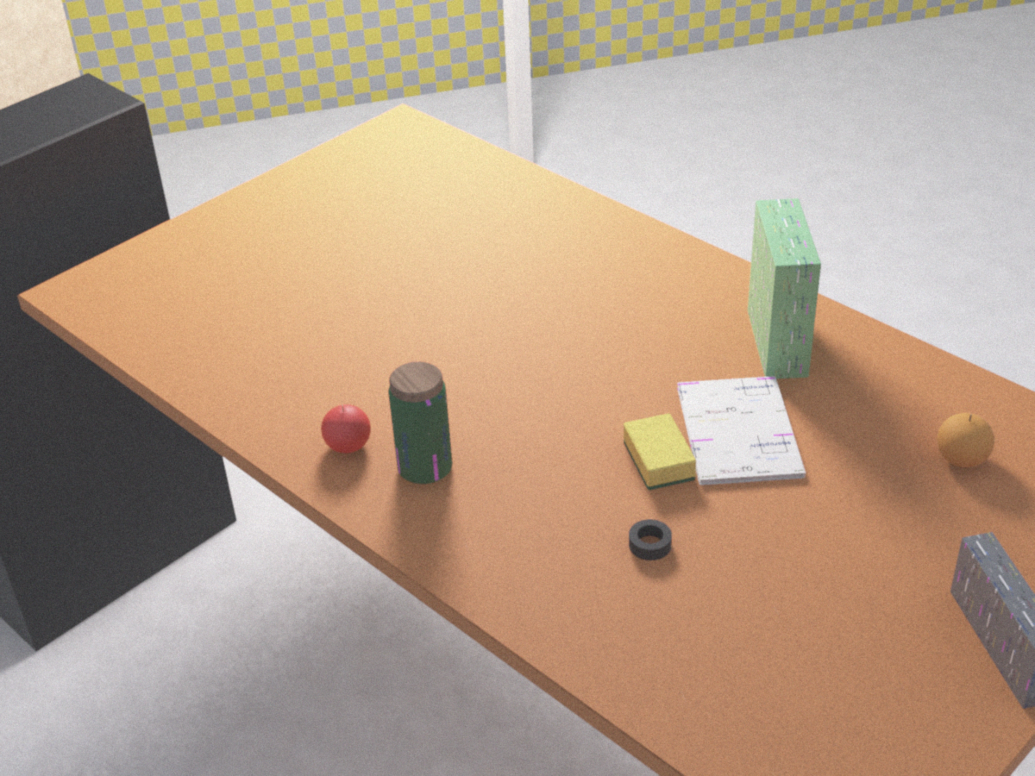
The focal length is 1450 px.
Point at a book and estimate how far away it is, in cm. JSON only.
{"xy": [739, 431], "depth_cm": 193.1}
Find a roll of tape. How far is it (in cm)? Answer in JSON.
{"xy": [649, 548], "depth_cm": 175.6}
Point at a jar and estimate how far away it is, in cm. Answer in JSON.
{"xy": [420, 422], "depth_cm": 181.6}
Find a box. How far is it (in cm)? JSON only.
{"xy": [783, 288], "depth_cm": 193.2}
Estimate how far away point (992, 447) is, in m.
1.846
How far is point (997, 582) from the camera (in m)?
1.596
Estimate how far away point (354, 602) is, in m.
2.900
